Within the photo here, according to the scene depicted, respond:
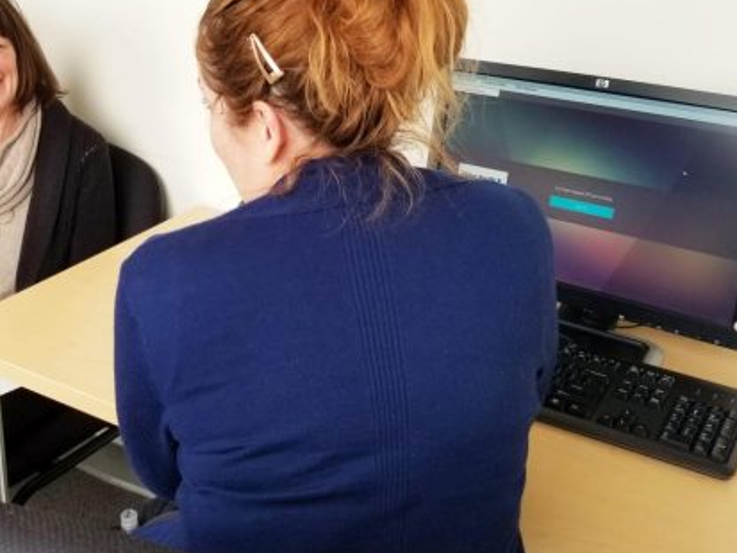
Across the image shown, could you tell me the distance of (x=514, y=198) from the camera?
887mm

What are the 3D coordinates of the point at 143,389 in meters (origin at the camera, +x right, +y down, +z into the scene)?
(-0.22, 0.11, 0.88)

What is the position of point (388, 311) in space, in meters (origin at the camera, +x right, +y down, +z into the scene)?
(0.02, 0.03, 0.77)

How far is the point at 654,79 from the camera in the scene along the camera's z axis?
138 centimetres

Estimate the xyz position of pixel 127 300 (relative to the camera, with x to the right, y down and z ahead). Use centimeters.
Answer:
(-22, 2, 81)

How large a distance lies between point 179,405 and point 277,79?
0.31 metres

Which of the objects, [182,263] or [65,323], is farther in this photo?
[65,323]

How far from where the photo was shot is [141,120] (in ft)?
6.07

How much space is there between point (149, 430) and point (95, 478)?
1337 millimetres

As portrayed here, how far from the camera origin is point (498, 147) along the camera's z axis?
137cm

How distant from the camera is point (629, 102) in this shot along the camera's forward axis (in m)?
1.27

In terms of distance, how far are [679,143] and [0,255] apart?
1172mm

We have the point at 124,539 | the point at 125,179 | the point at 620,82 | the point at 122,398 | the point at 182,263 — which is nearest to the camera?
the point at 124,539

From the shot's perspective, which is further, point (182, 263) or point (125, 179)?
point (125, 179)

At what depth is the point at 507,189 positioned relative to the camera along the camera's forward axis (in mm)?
901

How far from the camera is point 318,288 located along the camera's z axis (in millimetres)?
761

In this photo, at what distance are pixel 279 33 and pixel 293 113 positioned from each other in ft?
0.25

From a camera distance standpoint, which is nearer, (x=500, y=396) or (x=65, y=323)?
(x=500, y=396)

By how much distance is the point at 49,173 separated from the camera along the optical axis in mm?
1659

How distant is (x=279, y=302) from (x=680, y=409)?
0.66 meters

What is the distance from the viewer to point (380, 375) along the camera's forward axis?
769 millimetres

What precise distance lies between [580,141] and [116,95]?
993mm

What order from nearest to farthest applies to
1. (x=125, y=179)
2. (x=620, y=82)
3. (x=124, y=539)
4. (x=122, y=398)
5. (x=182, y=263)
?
(x=124, y=539)
(x=182, y=263)
(x=122, y=398)
(x=620, y=82)
(x=125, y=179)
